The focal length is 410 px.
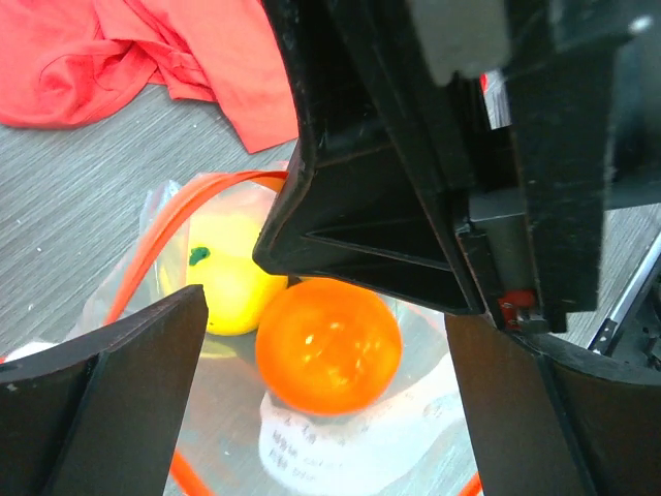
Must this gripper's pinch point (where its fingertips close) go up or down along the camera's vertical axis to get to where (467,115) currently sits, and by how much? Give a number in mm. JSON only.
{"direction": "up", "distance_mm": 37}

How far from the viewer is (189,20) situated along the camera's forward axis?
0.327m

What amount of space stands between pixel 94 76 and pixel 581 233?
374mm

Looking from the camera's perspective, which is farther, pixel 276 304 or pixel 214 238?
pixel 214 238

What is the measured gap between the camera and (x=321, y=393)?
0.709 ft

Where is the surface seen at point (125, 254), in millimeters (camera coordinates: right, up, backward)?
(-154, -4, -303)

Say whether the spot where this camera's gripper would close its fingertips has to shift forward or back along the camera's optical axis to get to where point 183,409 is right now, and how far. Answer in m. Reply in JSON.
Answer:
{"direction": "back", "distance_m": 0.023}

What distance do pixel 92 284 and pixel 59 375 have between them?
257 mm

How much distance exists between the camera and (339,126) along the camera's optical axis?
7.0cm

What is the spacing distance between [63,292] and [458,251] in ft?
0.987

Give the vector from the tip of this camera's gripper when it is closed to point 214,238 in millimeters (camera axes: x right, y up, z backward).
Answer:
(-70, 24, -103)

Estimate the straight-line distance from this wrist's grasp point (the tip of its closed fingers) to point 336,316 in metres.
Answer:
0.073

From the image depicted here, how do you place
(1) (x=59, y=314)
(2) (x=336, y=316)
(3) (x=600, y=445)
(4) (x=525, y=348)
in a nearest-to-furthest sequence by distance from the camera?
(3) (x=600, y=445)
(4) (x=525, y=348)
(2) (x=336, y=316)
(1) (x=59, y=314)

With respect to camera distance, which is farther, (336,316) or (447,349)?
(447,349)

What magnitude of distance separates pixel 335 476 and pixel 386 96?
295 millimetres

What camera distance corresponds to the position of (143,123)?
33.6 cm

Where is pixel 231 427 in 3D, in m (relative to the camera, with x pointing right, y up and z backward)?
(-0.069, -0.124, -0.282)

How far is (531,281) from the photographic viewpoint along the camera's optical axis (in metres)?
0.084

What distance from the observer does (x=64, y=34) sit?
1.095 feet

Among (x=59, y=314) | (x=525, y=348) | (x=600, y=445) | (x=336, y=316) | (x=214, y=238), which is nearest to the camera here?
(x=600, y=445)

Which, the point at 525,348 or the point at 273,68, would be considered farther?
the point at 273,68

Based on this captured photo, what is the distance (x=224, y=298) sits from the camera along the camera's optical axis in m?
0.243

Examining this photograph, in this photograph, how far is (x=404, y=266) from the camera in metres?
0.121

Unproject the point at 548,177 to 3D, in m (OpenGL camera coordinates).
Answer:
(0.029, 0.010, -0.053)

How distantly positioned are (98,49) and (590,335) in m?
0.474

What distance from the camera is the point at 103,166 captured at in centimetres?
31.9

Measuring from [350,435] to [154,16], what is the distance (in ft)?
1.207
